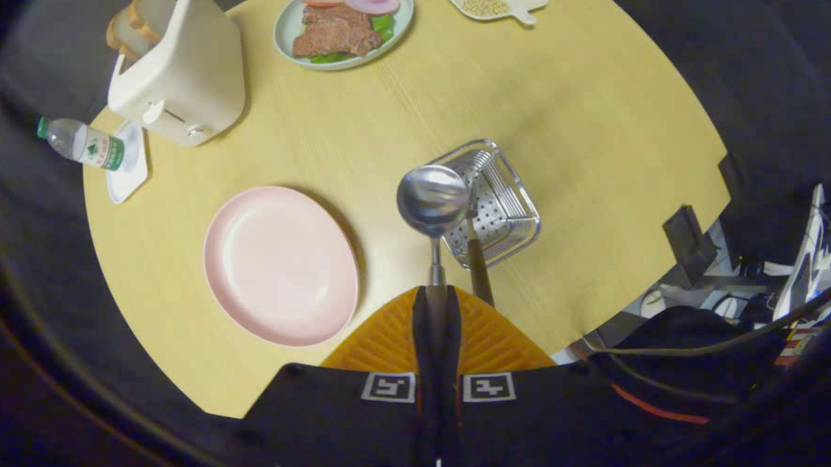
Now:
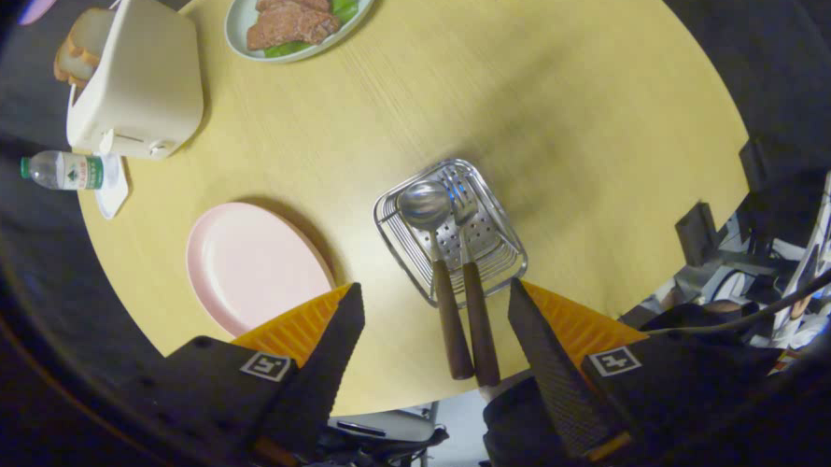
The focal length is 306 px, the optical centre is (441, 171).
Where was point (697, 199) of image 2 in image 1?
[681, 202]
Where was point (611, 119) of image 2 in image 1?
[602, 133]
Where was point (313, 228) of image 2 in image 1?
[342, 216]
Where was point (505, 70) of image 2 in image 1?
[515, 91]
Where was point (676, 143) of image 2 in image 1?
[659, 154]
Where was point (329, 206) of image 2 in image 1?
[358, 196]
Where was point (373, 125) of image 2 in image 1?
[404, 129]
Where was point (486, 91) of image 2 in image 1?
[499, 107]
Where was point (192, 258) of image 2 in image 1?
[212, 239]
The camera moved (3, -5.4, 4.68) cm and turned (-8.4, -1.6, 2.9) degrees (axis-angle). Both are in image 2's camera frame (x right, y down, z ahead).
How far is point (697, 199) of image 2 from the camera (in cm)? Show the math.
In image 1: (681, 202)
Lens distortion: too large to triangulate
Depth ≈ 27.8 cm
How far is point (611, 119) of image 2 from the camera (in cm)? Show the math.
In image 1: (602, 133)
Lens distortion: too large to triangulate
Depth ≈ 30.1 cm
